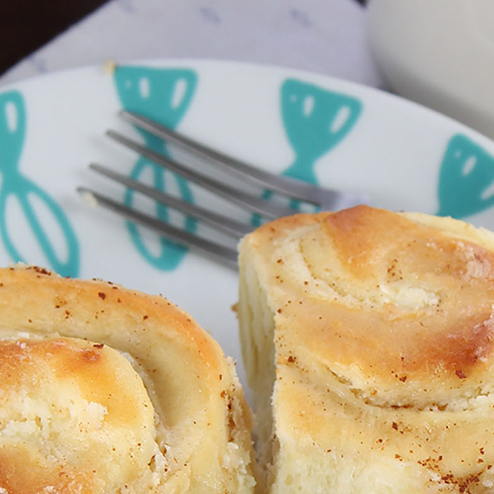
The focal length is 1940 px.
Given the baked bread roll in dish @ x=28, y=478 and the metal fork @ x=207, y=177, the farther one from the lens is the metal fork.
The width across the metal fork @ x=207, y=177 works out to 1 in.
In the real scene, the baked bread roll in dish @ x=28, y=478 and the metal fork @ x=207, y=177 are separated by 5 in, point to point.
